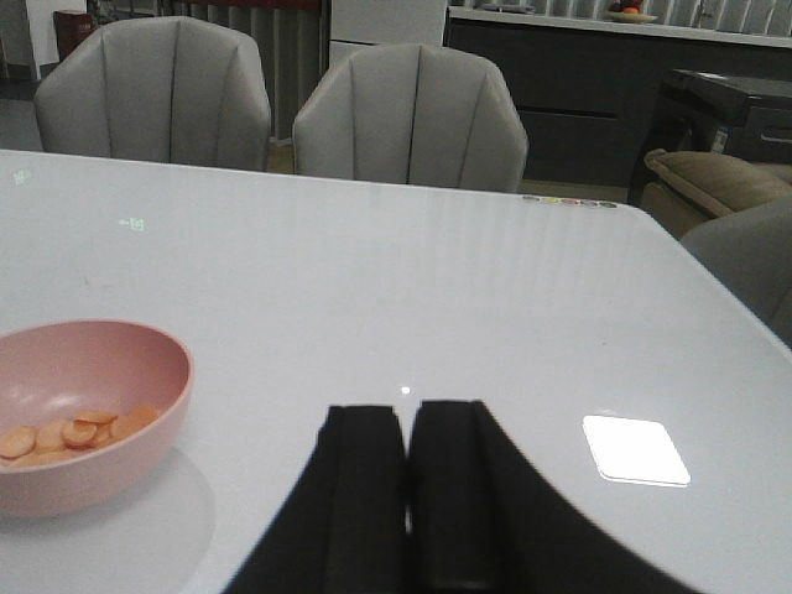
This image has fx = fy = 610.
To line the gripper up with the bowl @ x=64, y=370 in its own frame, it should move 20.5 cm to the left and 11.2 cm down.
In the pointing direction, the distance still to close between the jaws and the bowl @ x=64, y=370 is 23.4 cm.
